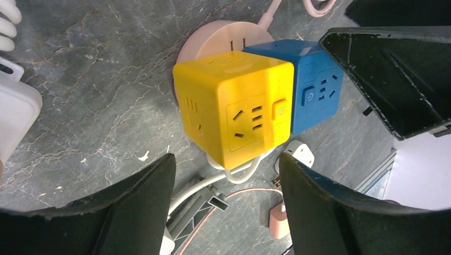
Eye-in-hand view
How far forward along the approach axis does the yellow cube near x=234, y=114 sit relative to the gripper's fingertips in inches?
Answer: 0.3 inches
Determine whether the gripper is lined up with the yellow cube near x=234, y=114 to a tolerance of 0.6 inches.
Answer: No
